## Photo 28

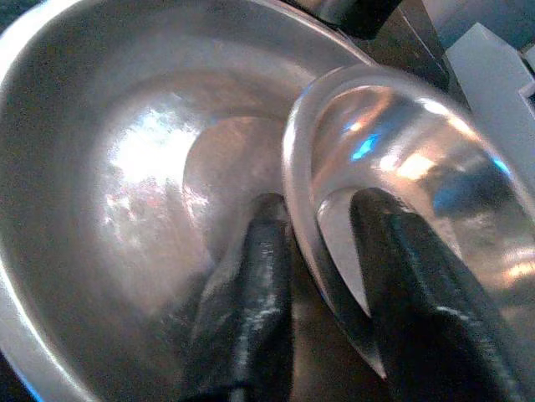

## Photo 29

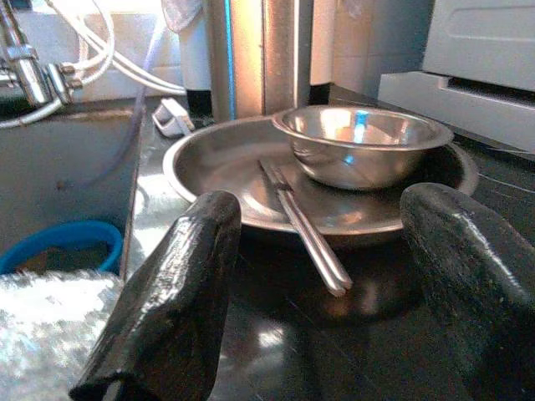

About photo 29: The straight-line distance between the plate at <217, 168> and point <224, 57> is 13.6 cm.
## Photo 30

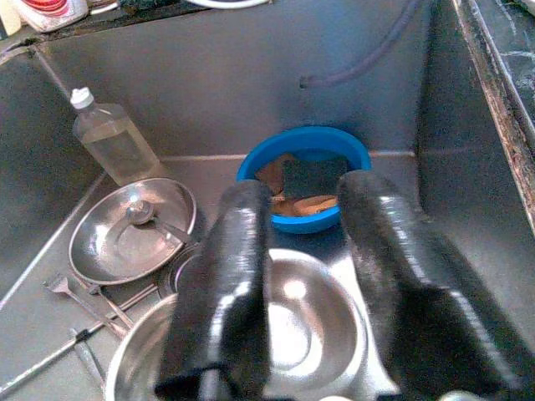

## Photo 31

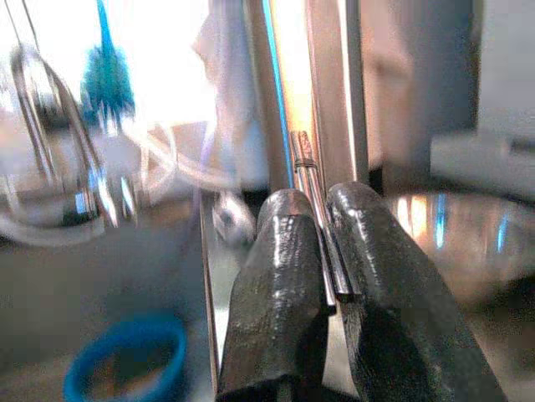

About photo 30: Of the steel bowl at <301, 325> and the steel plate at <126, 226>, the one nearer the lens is the steel bowl.
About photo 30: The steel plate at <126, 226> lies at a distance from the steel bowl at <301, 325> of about 29.8 cm.
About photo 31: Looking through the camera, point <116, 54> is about 35.7 cm away.
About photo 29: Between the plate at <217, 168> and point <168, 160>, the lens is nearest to point <168, 160>.
